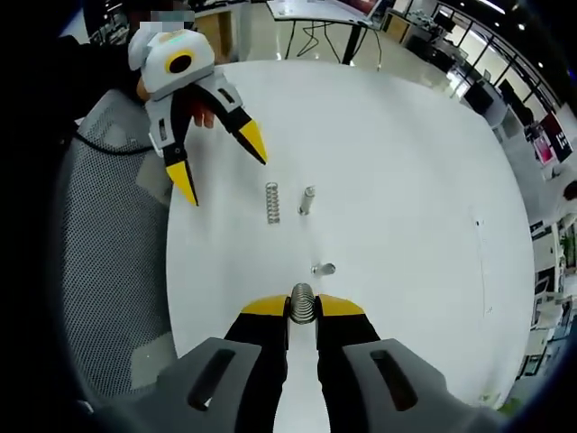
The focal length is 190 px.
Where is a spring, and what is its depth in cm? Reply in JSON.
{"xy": [273, 211], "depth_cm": 24.6}
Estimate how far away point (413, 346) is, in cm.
19.3
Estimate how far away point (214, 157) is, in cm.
27.2
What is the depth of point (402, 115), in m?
0.354
